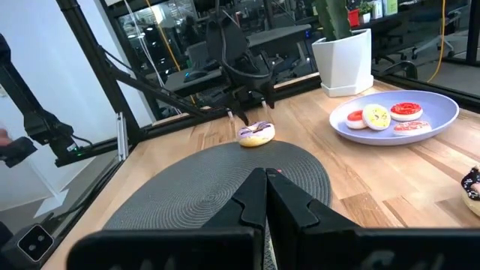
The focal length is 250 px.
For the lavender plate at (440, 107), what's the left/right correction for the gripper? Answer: right 12.6 inches
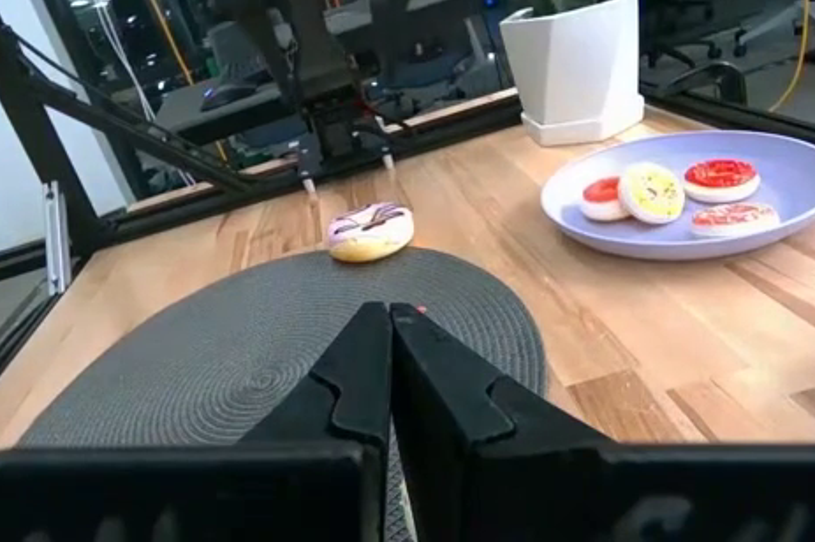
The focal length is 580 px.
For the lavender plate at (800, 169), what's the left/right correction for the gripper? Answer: right 12.7 inches
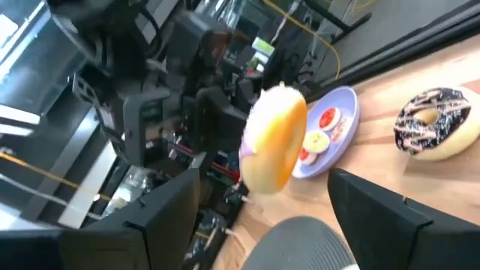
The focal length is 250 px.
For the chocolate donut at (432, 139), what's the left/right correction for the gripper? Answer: right 6.7 inches
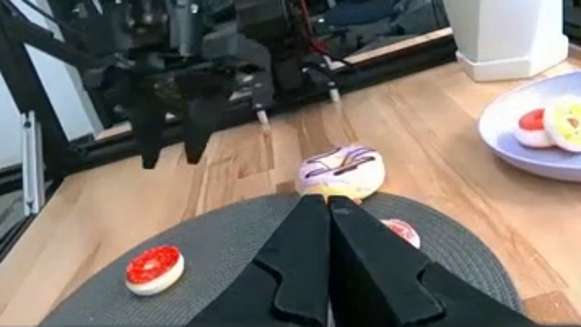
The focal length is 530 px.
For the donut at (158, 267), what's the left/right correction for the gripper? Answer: left 4.4 inches
